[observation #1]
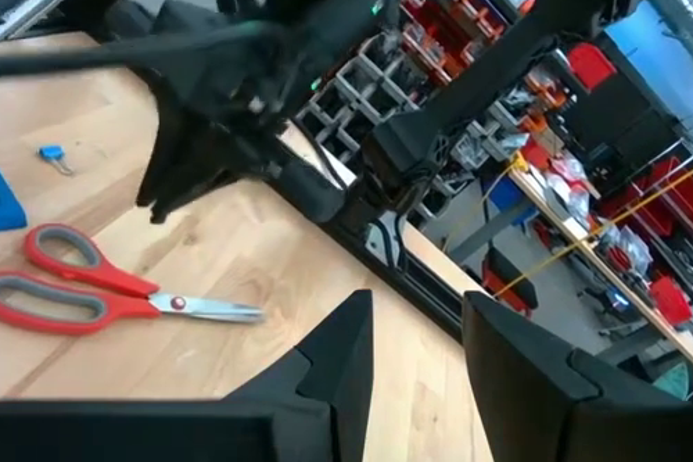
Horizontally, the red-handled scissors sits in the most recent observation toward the left.
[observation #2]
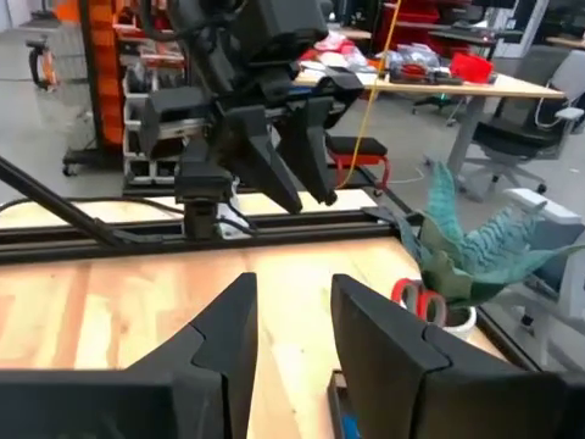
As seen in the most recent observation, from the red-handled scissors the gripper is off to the left.
